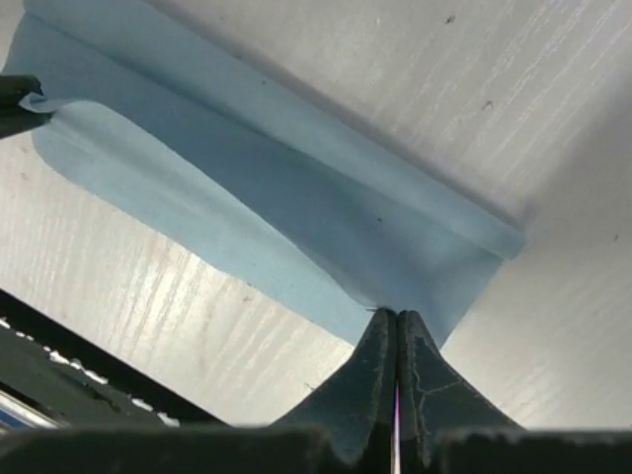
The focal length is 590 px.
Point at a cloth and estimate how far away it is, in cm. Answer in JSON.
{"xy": [256, 194], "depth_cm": 15.7}
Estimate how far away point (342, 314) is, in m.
0.18
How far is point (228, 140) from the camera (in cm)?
15.4
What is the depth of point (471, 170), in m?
0.14
